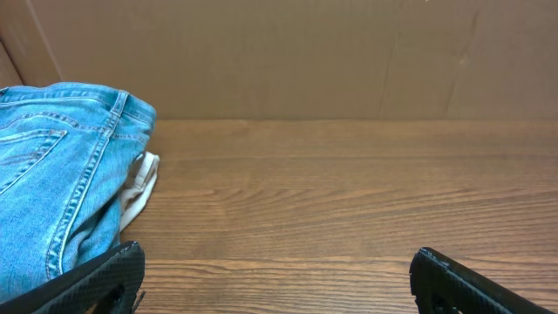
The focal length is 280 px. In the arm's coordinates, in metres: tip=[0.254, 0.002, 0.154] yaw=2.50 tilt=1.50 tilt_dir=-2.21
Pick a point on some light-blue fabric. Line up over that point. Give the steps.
Light-blue fabric: pixel (76, 126)
Where the gripper would land: below the picture
Offset right in the picture: about -0.241 m
Offset up in the picture: about 0.238 m
Picture right, in the arm's axes = (cos(yaw), sin(yaw)) = (cos(2.50), sin(2.50)) = (-0.801, 0.598)
Picture up, in the arm's axes = (-sin(yaw), cos(yaw)) = (-0.598, -0.801)
Move = offset right * picture right + offset up * picture up = -0.241 * (-0.801, 0.598) + 0.238 * (-0.598, -0.801) = (0.051, -0.335) m
Target = tip + move = (0.254, 0.002) + (0.051, -0.335) = (0.305, -0.333) m
Distance to move = sqrt(0.051^2 + (-0.335)^2) = 0.339 m
Lined up to begin with (within 0.02 m)? 0.339 >= 0.02, so no
